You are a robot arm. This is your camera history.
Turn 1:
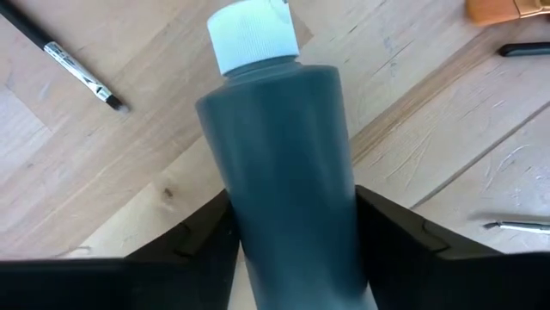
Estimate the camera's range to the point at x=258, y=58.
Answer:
7.8 cm
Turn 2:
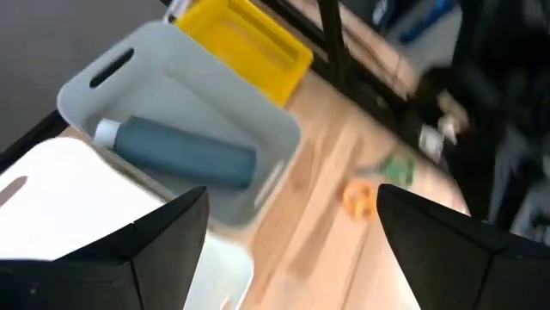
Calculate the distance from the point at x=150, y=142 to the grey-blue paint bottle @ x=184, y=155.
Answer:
3.3 cm
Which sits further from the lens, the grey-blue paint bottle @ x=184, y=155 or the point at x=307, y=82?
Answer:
The point at x=307, y=82
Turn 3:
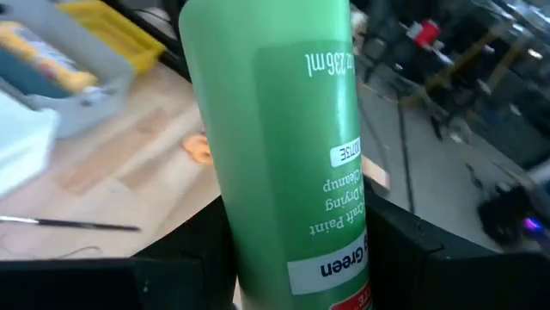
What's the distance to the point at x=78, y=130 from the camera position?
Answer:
38.7 cm
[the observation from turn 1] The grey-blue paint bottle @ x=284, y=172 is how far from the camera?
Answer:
7.7 cm
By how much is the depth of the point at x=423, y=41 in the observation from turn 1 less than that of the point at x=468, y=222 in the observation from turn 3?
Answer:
265.0 cm
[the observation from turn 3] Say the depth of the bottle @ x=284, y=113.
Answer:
6.5 cm
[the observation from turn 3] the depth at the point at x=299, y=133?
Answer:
6.6 cm
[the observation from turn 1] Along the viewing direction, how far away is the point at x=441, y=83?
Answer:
12.4 cm
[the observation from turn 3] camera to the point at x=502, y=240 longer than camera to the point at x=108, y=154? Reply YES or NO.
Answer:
YES
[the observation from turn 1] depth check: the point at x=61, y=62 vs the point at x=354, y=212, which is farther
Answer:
The point at x=61, y=62
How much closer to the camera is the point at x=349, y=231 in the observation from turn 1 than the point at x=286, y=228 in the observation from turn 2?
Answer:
26.2 cm
